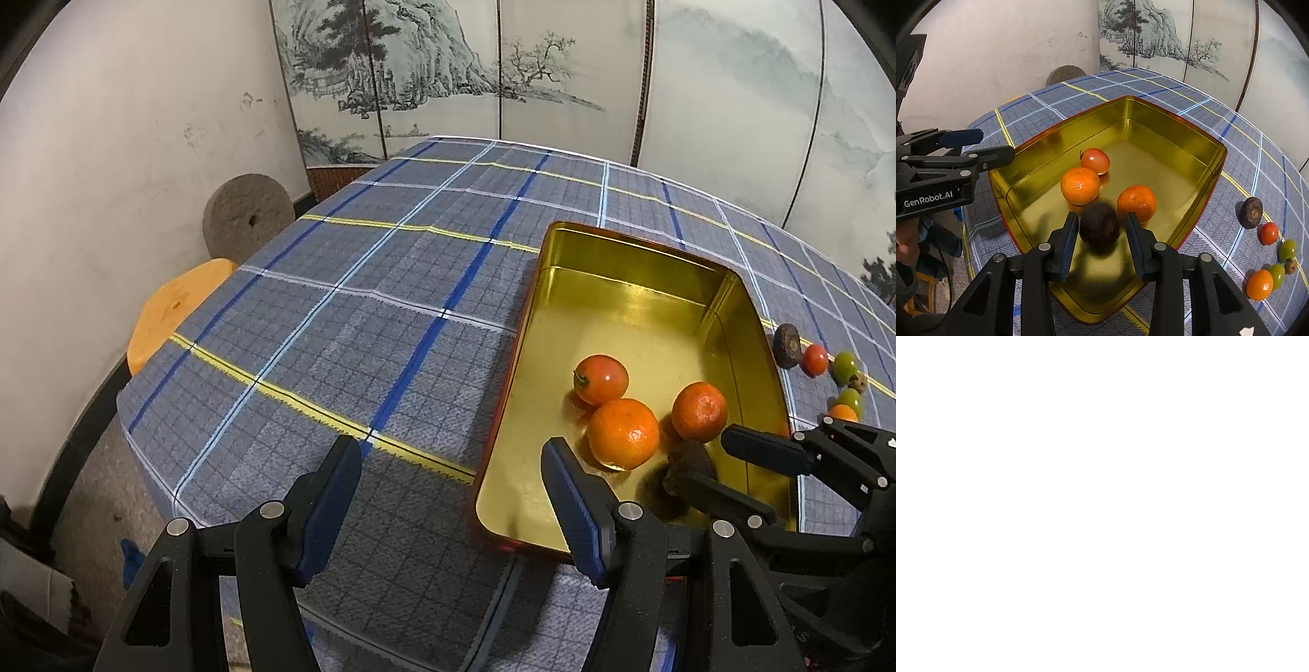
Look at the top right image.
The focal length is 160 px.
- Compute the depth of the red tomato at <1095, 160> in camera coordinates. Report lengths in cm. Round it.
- 17 cm.
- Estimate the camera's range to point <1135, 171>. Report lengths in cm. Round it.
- 20 cm.
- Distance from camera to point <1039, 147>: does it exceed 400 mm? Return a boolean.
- False
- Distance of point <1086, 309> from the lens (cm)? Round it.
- 10 cm.
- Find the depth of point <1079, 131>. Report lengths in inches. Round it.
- 8 in.
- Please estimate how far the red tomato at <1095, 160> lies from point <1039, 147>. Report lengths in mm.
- 70 mm.
